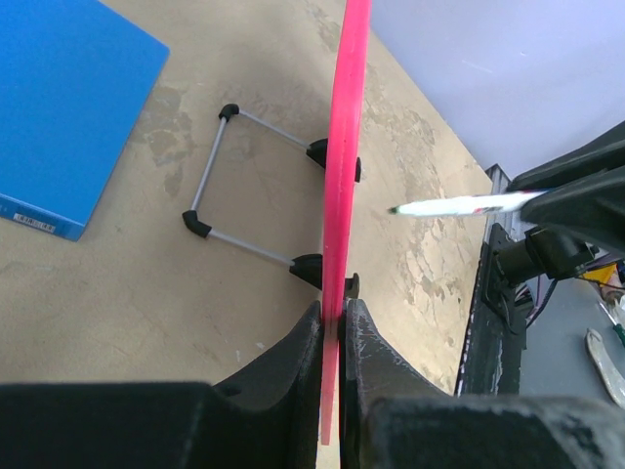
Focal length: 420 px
* **gripper lateral delta to the white marker (cm; count right as positive):** +8
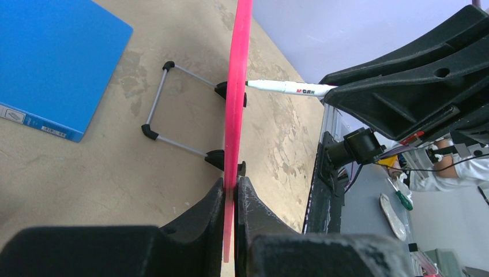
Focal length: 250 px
* **gripper lateral delta to the white marker (cm; positive means right):** +4
